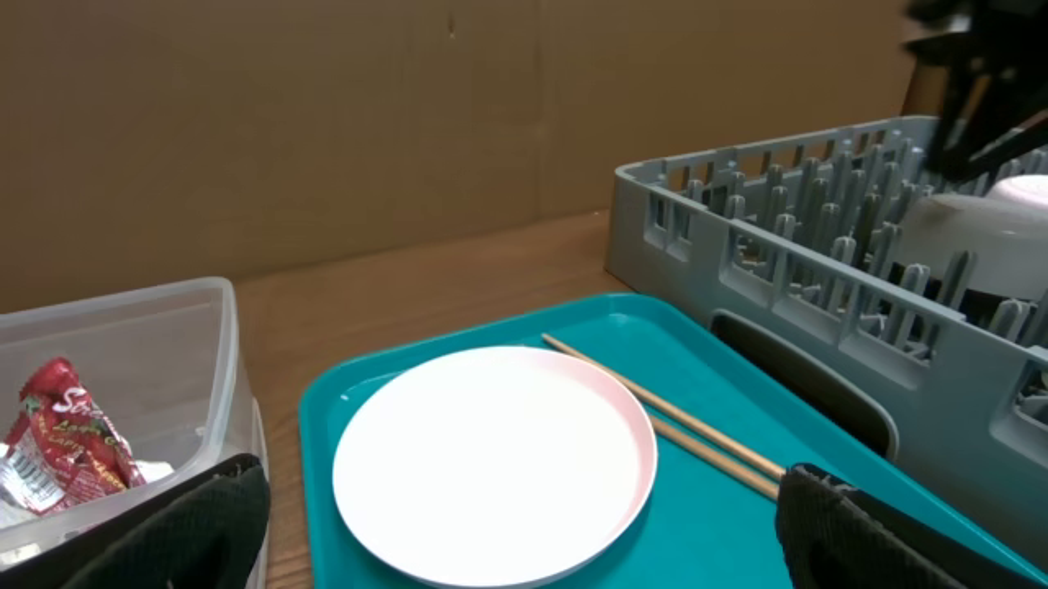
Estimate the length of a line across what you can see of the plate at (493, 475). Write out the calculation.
Real span ≈ 17.9 cm
Opposite edges: (334, 467), (655, 467)
Span in pixels = 655 - 334 = 321 px
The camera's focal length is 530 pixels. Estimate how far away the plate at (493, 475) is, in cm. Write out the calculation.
Distance from the camera = focal length · real span / span in pixels = 530 · 17.9 / 321 = 29.6 cm
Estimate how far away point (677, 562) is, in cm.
26.5
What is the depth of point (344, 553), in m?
0.274
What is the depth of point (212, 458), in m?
0.196
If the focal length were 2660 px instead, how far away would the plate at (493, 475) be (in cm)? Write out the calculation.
Distance from the camera = focal length · real span / span in pixels = 2660 · 17.9 / 321 = 148.3 cm
